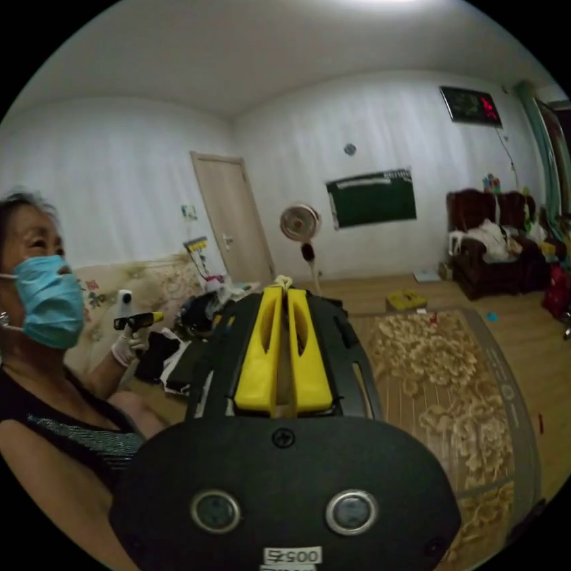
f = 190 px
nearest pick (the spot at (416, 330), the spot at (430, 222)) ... the spot at (416, 330)
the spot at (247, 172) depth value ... 3.30 m
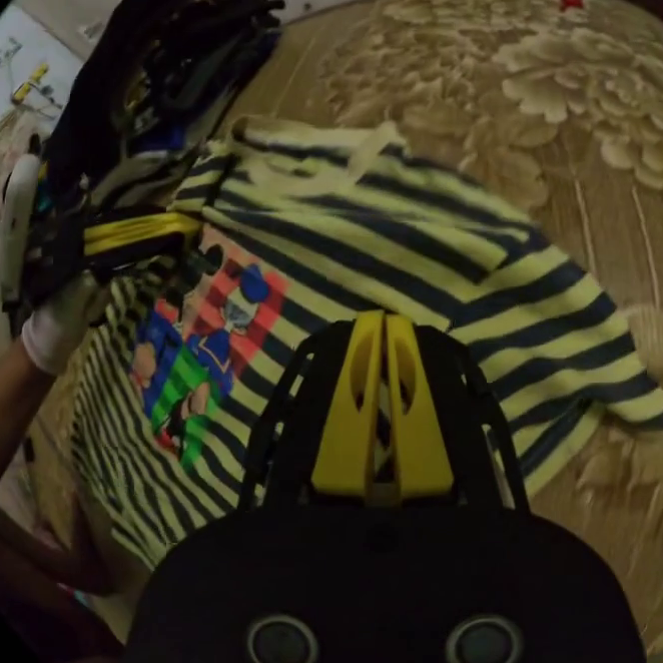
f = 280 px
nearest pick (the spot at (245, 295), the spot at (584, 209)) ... the spot at (584, 209)
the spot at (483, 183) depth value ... 0.25 m
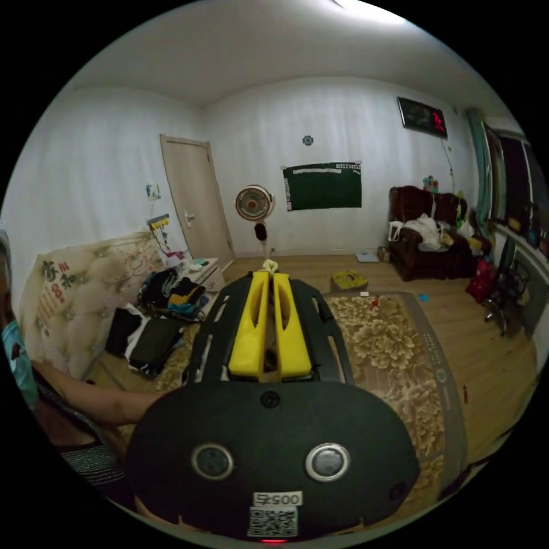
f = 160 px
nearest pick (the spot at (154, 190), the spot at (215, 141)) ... the spot at (154, 190)
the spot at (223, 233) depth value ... 3.43 m
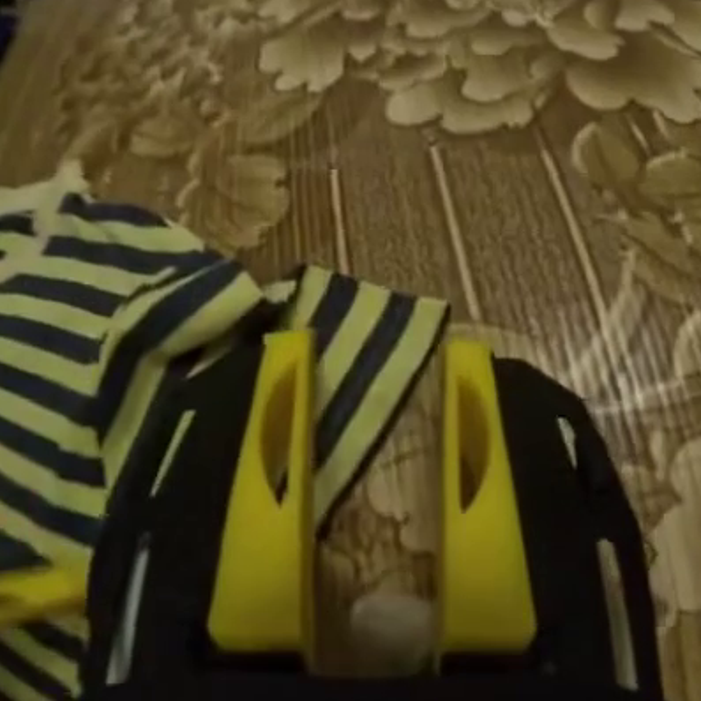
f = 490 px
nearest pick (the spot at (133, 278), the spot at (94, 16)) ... the spot at (133, 278)
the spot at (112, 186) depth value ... 0.43 m
